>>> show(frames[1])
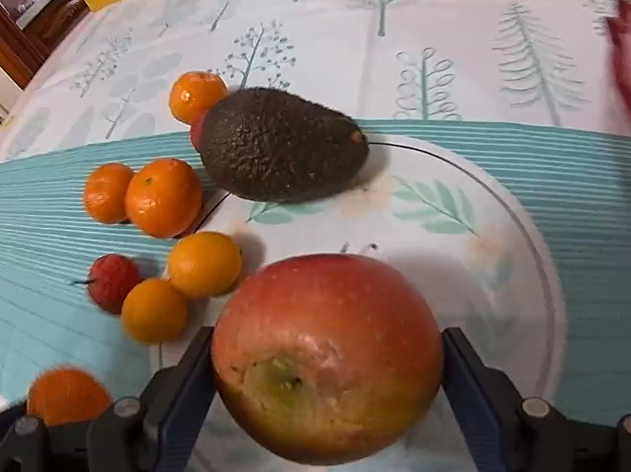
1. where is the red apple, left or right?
left
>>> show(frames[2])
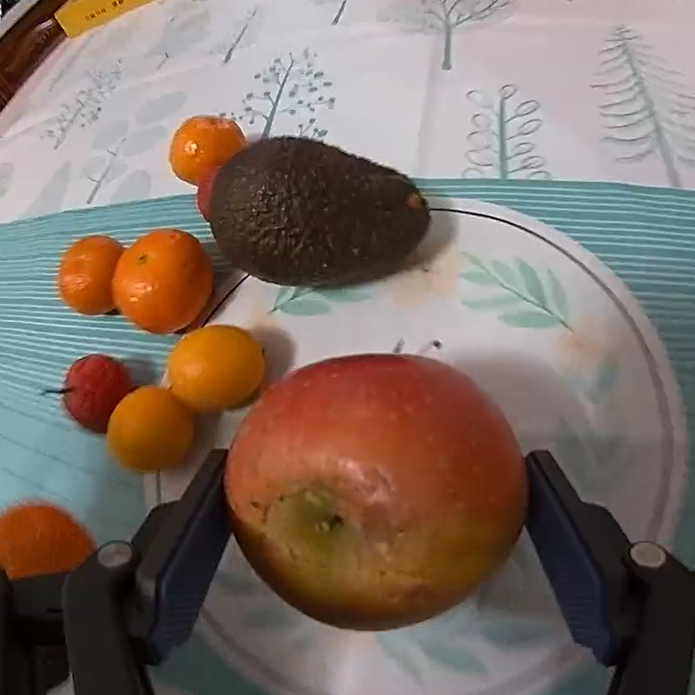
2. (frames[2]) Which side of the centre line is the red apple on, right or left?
left
